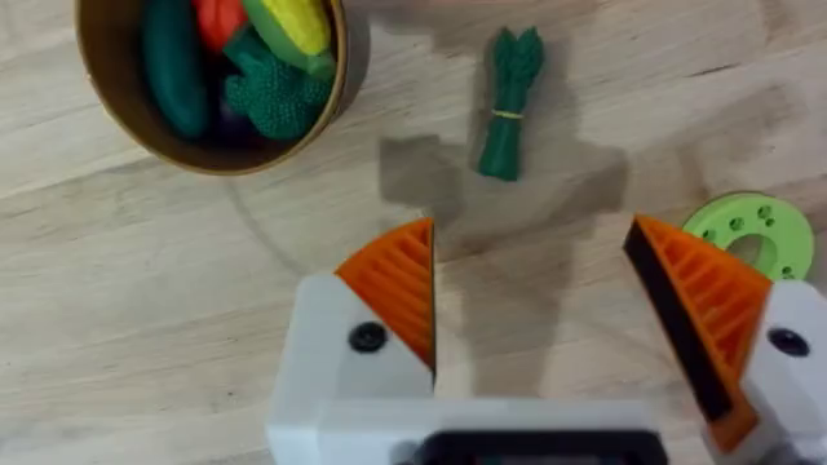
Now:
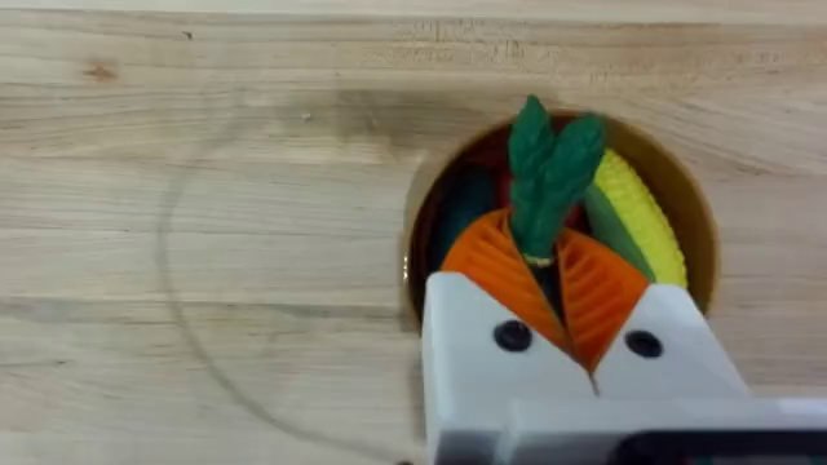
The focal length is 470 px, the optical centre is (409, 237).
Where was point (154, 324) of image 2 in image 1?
[30, 213]
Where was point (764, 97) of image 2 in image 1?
out of view
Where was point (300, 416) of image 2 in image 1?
[163, 253]
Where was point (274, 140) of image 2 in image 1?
[49, 31]
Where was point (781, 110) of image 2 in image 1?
out of view
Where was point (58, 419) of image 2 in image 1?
out of view
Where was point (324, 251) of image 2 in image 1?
hidden
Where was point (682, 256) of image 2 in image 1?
[321, 10]
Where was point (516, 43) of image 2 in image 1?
out of view
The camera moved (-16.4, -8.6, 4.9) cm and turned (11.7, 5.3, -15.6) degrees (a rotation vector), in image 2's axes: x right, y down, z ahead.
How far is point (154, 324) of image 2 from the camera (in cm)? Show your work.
In image 1: (30, 213)
Lens distortion: small
With the camera's turn undone = (30, 213) rotated by (-11.7, -5.3, 15.6) degrees = (-32, 195)
Parallax in x = -32 - 154 = -186 px
Pixels from centre = -32 - 409 = -441 px
Depth = (focal length * move right - pixels from centre * move ahead) / parallax = (470 * (-16.4) - (-441) * 4.9) / (-186) = (-7708 - (-2160.9)) / (-186) = -5547.1 / (-186) = 29.8 cm
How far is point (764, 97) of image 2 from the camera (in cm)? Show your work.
In image 1: out of view, so can't triangulate
Depth ≈ 28.9 cm
